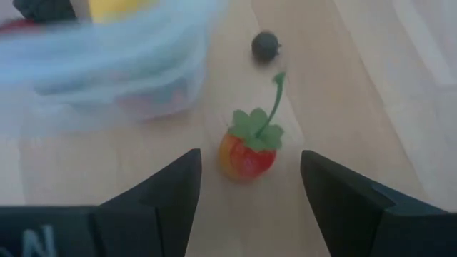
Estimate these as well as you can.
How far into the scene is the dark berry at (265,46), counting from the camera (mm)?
Roughly 129 millimeters from the viewpoint.

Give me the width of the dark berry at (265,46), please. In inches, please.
I'd estimate 0.7 inches.

